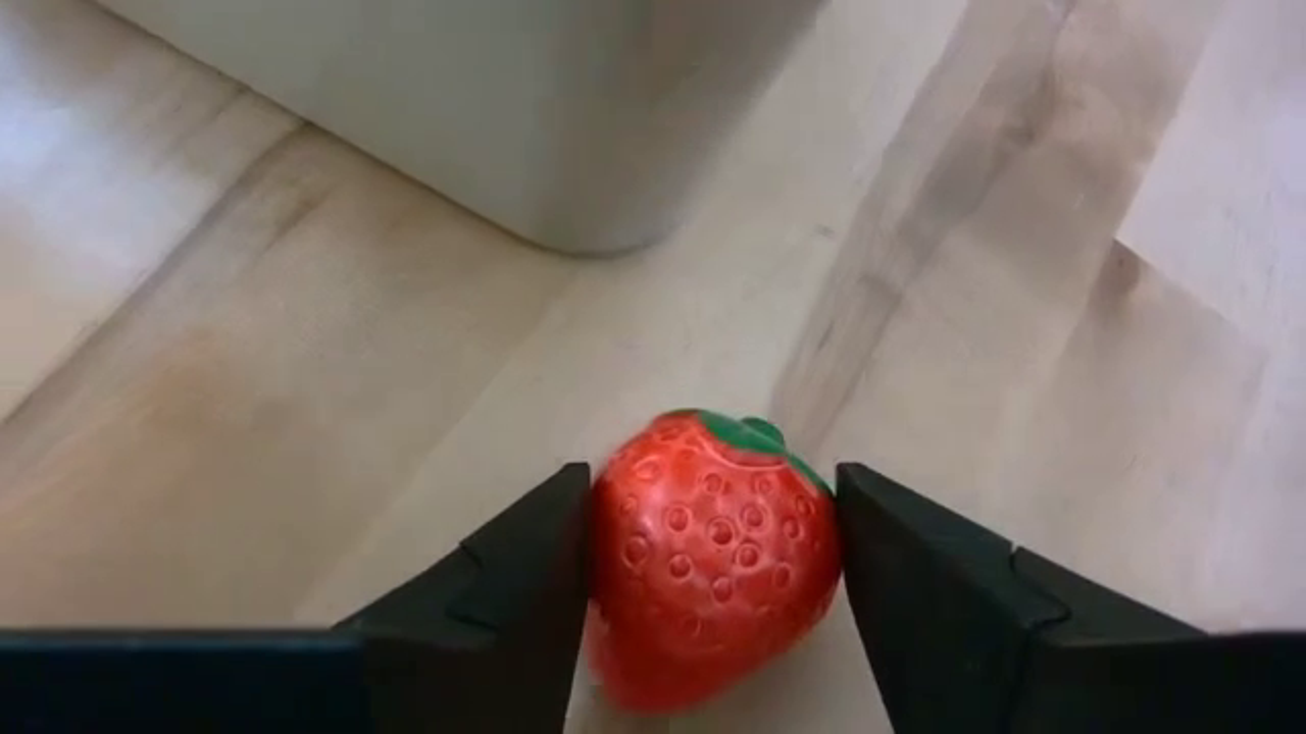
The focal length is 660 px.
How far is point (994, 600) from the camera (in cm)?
6.4
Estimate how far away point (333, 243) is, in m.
0.113
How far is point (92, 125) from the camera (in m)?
0.111
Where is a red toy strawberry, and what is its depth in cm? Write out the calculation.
Position in the image: (715, 506)
Edge pixels: (709, 695), (722, 416)
Apparent size = sqrt((722 - 709)^2 + (695 - 416)^2) = 279 px
Real size: about 4.0 cm
Depth = focal length * real size / apparent size = 660 * 4.0 / 279 = 9.5 cm
